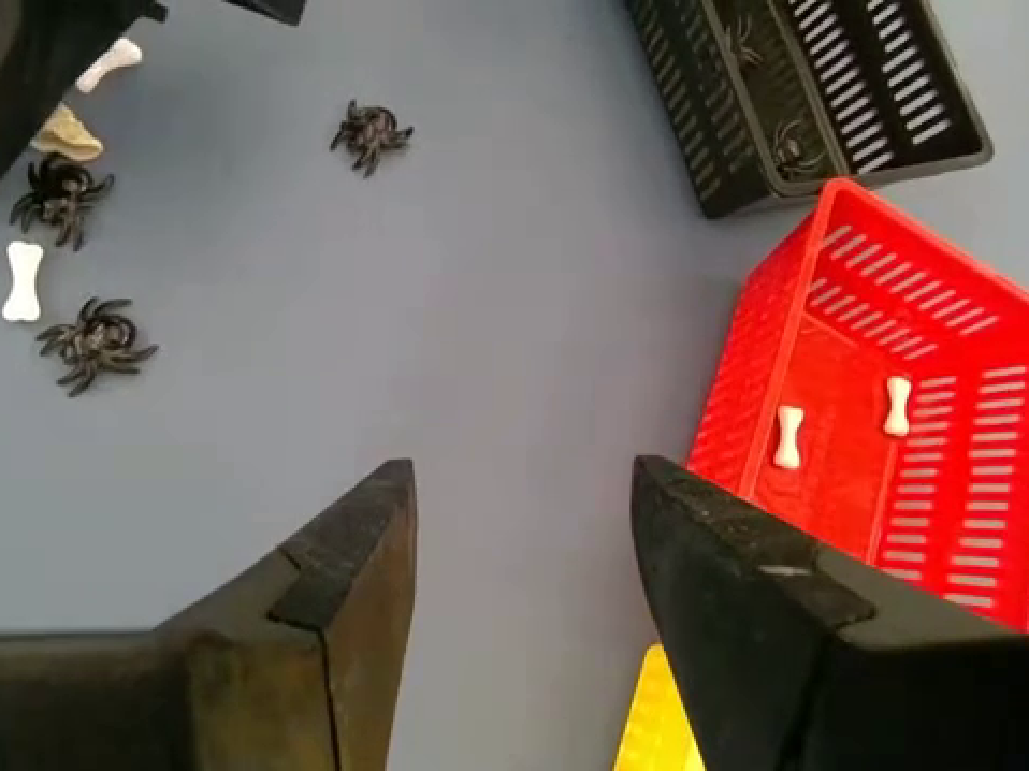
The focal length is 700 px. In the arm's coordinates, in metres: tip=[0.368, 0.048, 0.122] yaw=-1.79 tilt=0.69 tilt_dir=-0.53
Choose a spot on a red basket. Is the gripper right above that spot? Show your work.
Red basket: pixel (871, 306)
Spot straight below the gripper: (394, 549)
Error right in the image: about 0.189 m
Error up in the image: about 0.096 m
Image right, in the arm's axes = (cos(yaw), sin(yaw)) = (cos(-1.79), sin(-1.79)) = (-0.217, -0.976)
Image up, in the arm's axes = (-sin(yaw), cos(yaw)) = (0.976, -0.217)
Move = error right * image right + error up * image up = 0.189 * (-0.217, -0.976) + 0.096 * (0.976, -0.217) = (0.053, -0.205) m
Target = tip + move = (0.368, 0.048) + (0.053, -0.205) = (0.421, -0.157) m
Length of the move = sqrt(0.053^2 + (-0.205)^2) = 0.212 m
Lined up (within 0.02 m)? 0.212 >= 0.02, so no
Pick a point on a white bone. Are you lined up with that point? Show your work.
White bone: pixel (24, 254)
Spot straight below the gripper: (394, 549)
Error right in the image: about -0.120 m
Error up in the image: about 0.086 m
Image right, in the arm's axes = (cos(yaw), sin(yaw)) = (cos(-1.79), sin(-1.79)) = (-0.217, -0.976)
Image up, in the arm's axes = (-sin(yaw), cos(yaw)) = (0.976, -0.217)
Move = error right * image right + error up * image up = -0.120 * (-0.217, -0.976) + 0.086 * (0.976, -0.217) = (0.110, 0.098) m
Target = tip + move = (0.368, 0.048) + (0.110, 0.098) = (0.478, 0.146) m
Length of the move = sqrt(0.110^2 + 0.098^2) = 0.147 m
Lined up (within 0.02 m)? 0.147 >= 0.02, so no
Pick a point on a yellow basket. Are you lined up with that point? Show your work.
Yellow basket: pixel (651, 737)
Spot straight below the gripper: (394, 549)
Error right in the image: about 0.076 m
Error up in the image: about -0.056 m
Image right, in the arm's axes = (cos(yaw), sin(yaw)) = (cos(-1.79), sin(-1.79)) = (-0.217, -0.976)
Image up, in the arm's axes = (-sin(yaw), cos(yaw)) = (0.976, -0.217)
Move = error right * image right + error up * image up = 0.076 * (-0.217, -0.976) + (-0.056) * (0.976, -0.217) = (-0.071, -0.062) m
Target = tip + move = (0.368, 0.048) + (-0.071, -0.062) = (0.297, -0.014) m
Length of the move = sqrt((-0.071)^2 + (-0.062)^2) = 0.094 m
Lined up (within 0.02 m)? 0.094 >= 0.02, so no
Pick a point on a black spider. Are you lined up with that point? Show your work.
Black spider: pixel (63, 194)
Spot straight below the gripper: (394, 549)
Error right in the image: about -0.112 m
Error up in the image: about 0.108 m
Image right, in the arm's axes = (cos(yaw), sin(yaw)) = (cos(-1.79), sin(-1.79)) = (-0.217, -0.976)
Image up, in the arm's axes = (-sin(yaw), cos(yaw)) = (0.976, -0.217)
Move = error right * image right + error up * image up = -0.112 * (-0.217, -0.976) + 0.108 * (0.976, -0.217) = (0.130, 0.086) m
Target = tip + move = (0.368, 0.048) + (0.130, 0.086) = (0.498, 0.134) m
Length of the move = sqrt(0.130^2 + 0.086^2) = 0.156 m
Lined up (within 0.02 m)? 0.156 >= 0.02, so no
